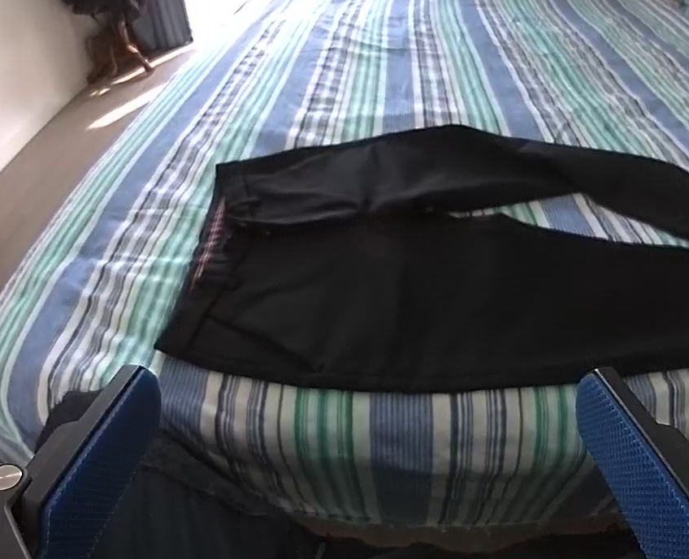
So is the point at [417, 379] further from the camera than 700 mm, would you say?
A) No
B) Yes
A

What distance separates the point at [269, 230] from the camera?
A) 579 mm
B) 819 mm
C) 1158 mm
A

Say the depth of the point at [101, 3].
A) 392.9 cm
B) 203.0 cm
B

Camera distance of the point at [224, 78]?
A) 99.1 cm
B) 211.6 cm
A

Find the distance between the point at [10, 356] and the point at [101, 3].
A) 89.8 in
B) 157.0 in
A

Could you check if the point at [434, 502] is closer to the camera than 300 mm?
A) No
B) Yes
A

